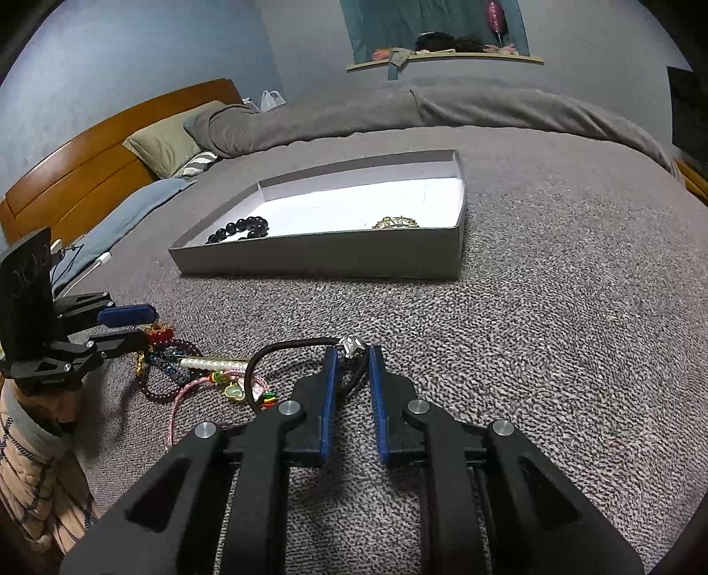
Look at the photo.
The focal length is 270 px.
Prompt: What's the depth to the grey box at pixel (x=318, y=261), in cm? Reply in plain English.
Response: Its depth is about 18.5 centimeters.

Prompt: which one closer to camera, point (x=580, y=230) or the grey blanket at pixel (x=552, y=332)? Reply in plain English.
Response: The grey blanket at pixel (x=552, y=332) is closer.

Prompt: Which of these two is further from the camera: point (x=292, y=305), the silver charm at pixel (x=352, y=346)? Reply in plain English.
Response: Point (x=292, y=305), by depth.

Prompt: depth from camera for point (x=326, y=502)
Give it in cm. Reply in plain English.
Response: Point (x=326, y=502) sits about 9.3 centimeters away.

